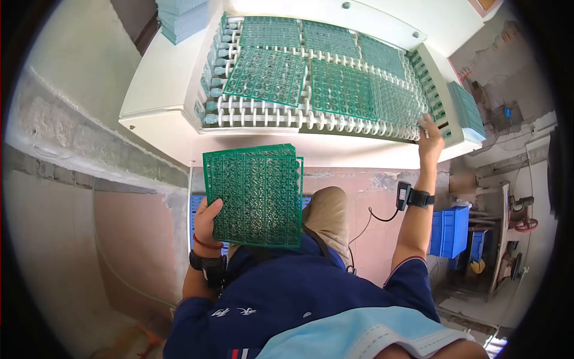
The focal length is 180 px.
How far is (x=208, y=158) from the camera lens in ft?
1.047

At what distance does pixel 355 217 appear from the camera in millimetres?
1283

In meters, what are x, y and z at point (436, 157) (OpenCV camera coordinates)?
(0.351, -0.036, 0.306)

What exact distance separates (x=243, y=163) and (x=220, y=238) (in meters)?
0.153

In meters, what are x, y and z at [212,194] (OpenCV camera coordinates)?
(-0.129, 0.039, 0.321)

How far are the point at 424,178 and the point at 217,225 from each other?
0.450 metres

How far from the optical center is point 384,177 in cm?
137.7

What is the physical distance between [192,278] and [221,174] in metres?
0.232

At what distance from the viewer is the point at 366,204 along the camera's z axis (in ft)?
4.223

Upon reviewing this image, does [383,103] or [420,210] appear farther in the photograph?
[383,103]

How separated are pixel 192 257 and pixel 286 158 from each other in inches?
11.08

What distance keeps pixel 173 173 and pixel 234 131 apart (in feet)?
2.774

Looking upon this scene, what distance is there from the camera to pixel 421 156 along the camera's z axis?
33.0cm

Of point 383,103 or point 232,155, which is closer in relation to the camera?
point 232,155

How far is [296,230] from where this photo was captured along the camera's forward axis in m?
0.314

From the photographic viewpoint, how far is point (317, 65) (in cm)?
39.7

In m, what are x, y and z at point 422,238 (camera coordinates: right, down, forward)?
(0.318, 0.147, 0.305)

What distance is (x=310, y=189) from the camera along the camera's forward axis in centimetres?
136.1

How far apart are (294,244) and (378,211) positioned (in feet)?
4.088

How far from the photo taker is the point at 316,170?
1301mm
